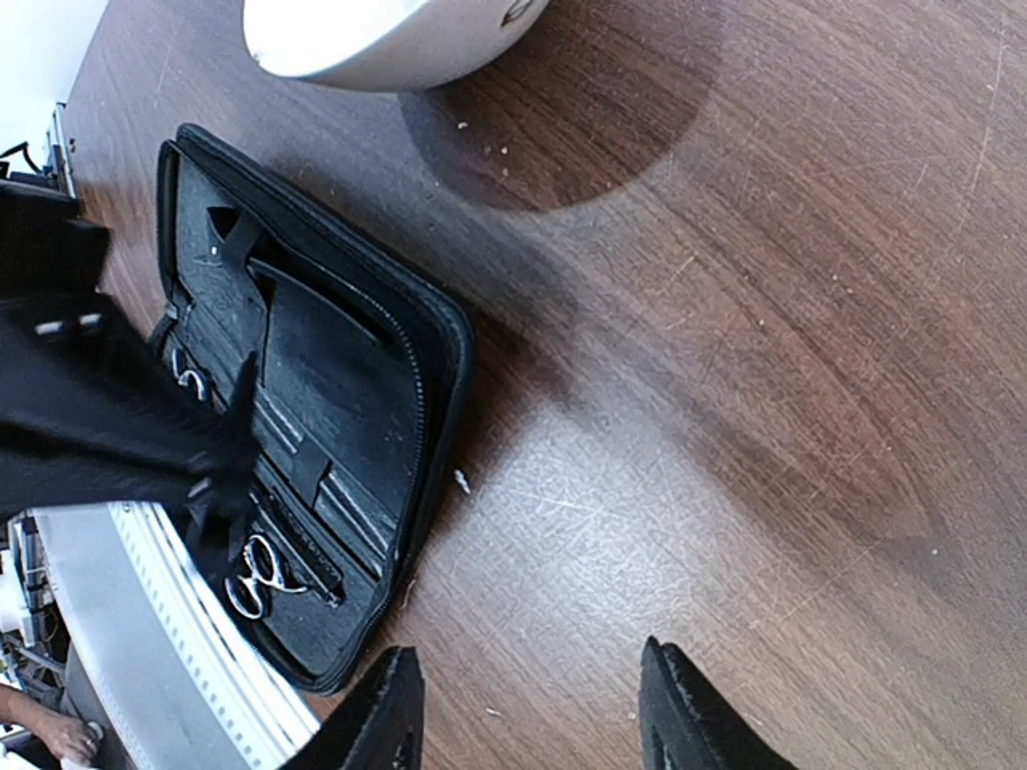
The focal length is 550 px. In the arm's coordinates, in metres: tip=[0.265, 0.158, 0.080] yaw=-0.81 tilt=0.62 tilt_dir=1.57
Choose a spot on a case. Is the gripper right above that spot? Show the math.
Case: at (361, 348)
Spot straight below the gripper: (639, 561)
Error right in the image ≈ -0.086 m
Error up in the image ≈ 0.066 m
Image right, in the arm's axes = (cos(yaw), sin(yaw)) = (cos(-0.81), sin(-0.81)) = (0.689, -0.724)
Image up, in the arm's axes = (-sin(yaw), cos(yaw)) = (0.724, 0.689)
Move = error right × image right + error up × image up = -0.086 × (0.689, -0.724) + 0.066 × (0.724, 0.689) = (-0.011, 0.108) m
Target = tip + move = (0.265, 0.158) + (-0.011, 0.108) = (0.254, 0.266) m
Distance to move = √((-0.011)² + 0.108²) = 0.109 m
Lined up (within 0.02 m)? 0.109 ≥ 0.02, so no
